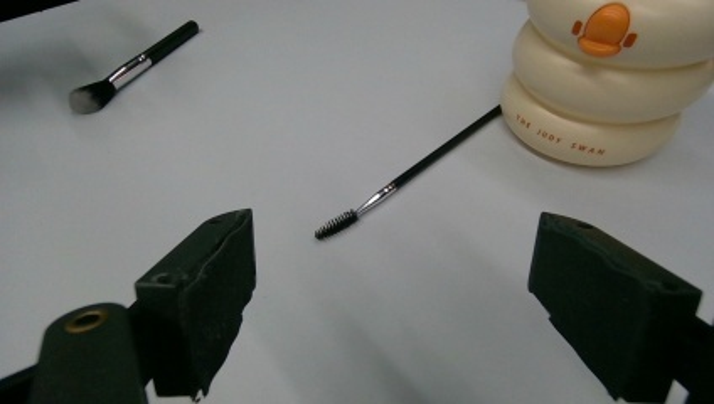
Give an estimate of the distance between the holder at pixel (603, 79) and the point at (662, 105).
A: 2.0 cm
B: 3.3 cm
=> B
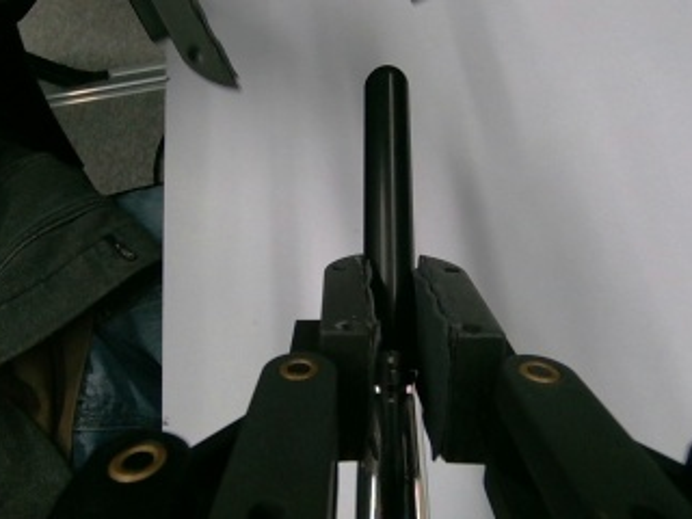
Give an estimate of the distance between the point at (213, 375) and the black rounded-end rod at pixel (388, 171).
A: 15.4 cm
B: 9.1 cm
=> A
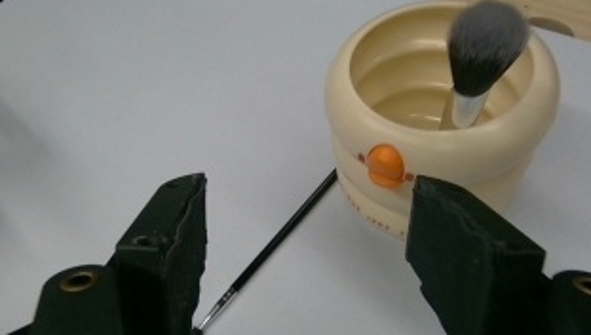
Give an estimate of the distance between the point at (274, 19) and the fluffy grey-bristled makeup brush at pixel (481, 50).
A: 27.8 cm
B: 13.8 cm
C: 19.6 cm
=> A
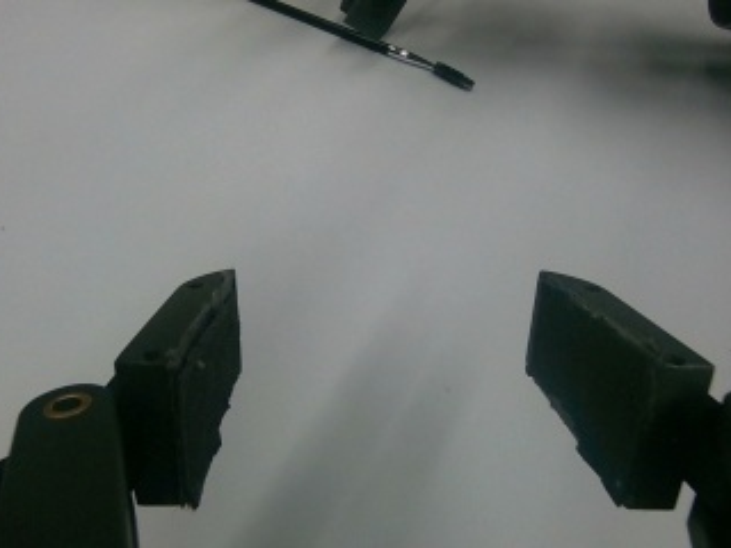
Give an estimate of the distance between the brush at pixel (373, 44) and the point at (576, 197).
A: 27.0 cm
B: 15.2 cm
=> B
